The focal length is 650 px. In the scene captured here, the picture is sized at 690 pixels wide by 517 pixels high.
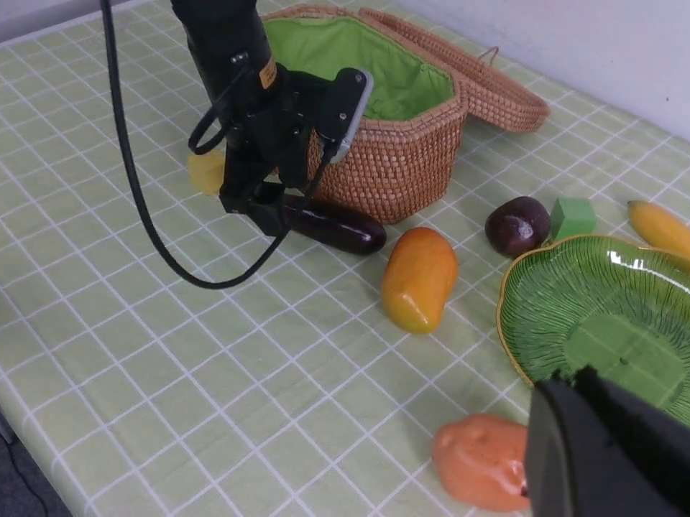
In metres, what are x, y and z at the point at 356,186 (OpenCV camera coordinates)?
(0.012, -0.073, 0.663)

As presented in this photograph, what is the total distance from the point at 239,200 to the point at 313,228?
151 millimetres

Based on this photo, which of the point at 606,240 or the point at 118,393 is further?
the point at 606,240

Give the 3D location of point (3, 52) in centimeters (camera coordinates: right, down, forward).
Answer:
(-47.9, -28.9, 90.5)

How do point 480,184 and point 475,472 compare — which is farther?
point 480,184

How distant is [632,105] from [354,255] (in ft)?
1.602

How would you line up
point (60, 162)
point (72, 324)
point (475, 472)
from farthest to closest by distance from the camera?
point (60, 162)
point (72, 324)
point (475, 472)

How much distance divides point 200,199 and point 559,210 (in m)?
0.392

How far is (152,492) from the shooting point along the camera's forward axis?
1.588ft

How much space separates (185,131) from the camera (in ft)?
2.648

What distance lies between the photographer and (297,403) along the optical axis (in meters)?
0.550

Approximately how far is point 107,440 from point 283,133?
28.2 centimetres

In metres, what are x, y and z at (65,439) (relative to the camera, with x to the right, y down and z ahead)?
(-0.222, 0.144, 0.507)

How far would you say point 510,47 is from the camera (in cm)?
99.6

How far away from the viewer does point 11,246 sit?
647 mm

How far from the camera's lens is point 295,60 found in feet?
2.542

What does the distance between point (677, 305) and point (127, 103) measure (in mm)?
680

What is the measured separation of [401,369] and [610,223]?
328mm

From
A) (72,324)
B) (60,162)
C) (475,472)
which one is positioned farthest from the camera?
(60,162)

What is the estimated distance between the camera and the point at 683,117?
2.854 ft

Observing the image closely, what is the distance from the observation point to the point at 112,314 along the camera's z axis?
59.9 centimetres

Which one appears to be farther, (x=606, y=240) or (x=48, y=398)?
(x=606, y=240)

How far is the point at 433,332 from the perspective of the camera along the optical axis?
0.594m
